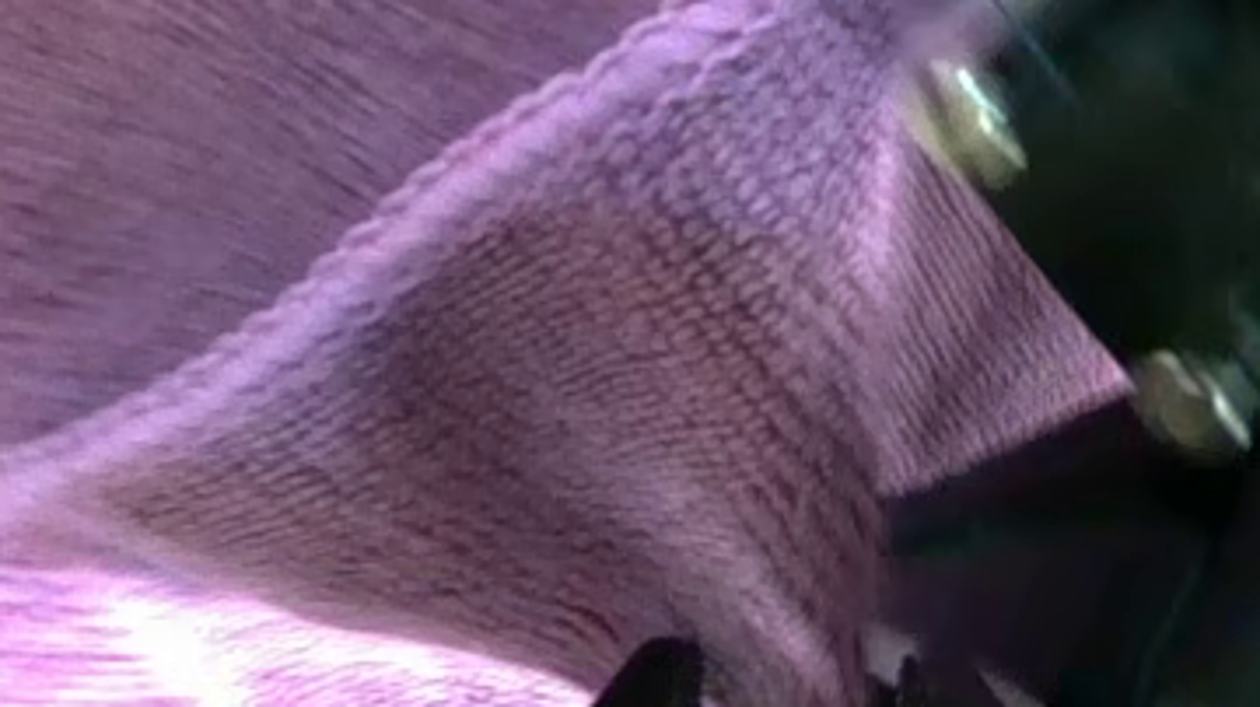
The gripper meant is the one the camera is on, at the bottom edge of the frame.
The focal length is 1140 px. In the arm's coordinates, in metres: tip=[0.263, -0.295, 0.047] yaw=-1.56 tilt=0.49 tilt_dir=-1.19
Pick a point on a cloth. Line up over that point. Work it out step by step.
Cloth: pixel (481, 309)
Going straight down, the gripper lands at: (609, 484)
Error right in the image ~ -0.013 m
Error up in the image ~ 0.022 m
Image right, in the arm's axes = (cos(yaw), sin(yaw)) = (cos(-1.56), sin(-1.56)) = (0.011, -1.000)
Image up, in the arm's axes = (-sin(yaw), cos(yaw)) = (1.000, 0.011)
Move = error right * image right + error up * image up = -0.013 * (0.011, -1.000) + 0.022 * (1.000, 0.011) = (0.022, 0.013) m
New position = tip + move = (0.263, -0.295) + (0.022, 0.013) = (0.285, -0.282) m
Length of the move = sqrt(0.022**2 + 0.013**2) = 0.026 m
Lined up before moving (within 0.02 m)? 0.026 >= 0.02, so no
